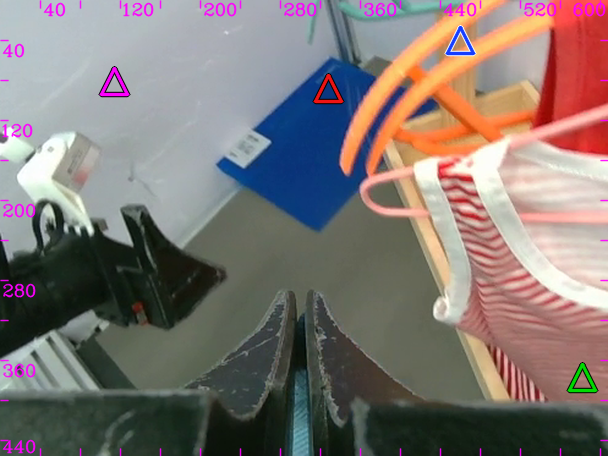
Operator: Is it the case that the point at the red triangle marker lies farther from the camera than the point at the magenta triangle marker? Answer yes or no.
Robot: yes
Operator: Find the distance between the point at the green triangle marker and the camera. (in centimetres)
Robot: 38 cm
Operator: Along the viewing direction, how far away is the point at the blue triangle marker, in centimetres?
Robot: 60 cm
